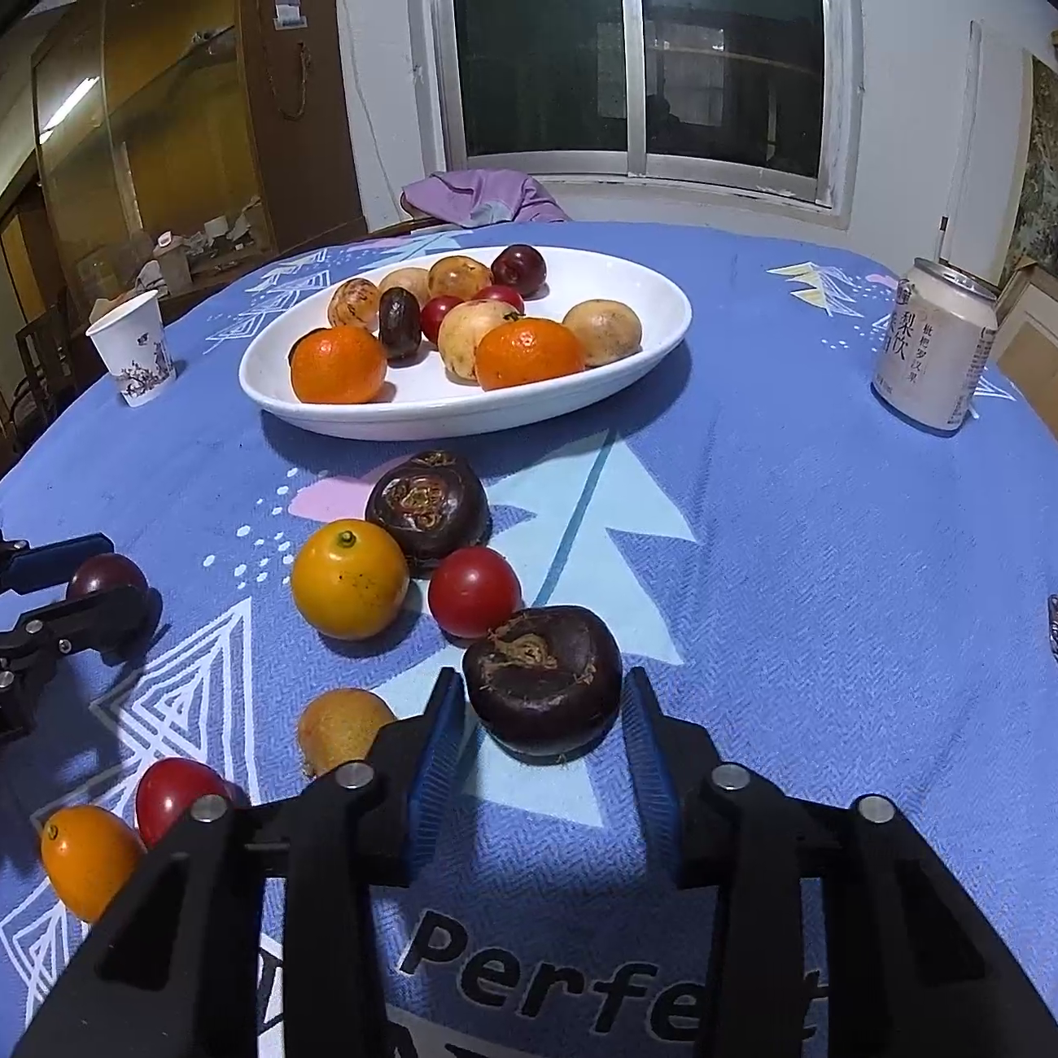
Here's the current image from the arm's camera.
### Would swinging the camera left bring the yellow-orange citrus closer to the middle of the image?
yes

### Starting at the yellow-orange citrus and applying the offset to the red tomato at x=177, y=794 twice, on which side of the red tomato at x=177, y=794 do you land, left or right?
left

### Turning the picture a quarter turn clockwise, is the dark wrinkled round fruit at x=543, y=688 then below or above the small brown fruit at x=343, y=725?
below

### If this photo were mirrored left-to-right, would the small brown fruit at x=343, y=725 then appear to the left of the dark wrinkled round fruit at x=543, y=688?
no

### If the image were displayed upside down on a monitor, which of the yellow-orange citrus or the red tomato at x=177, y=794 would a viewer see further down the screen?
the yellow-orange citrus

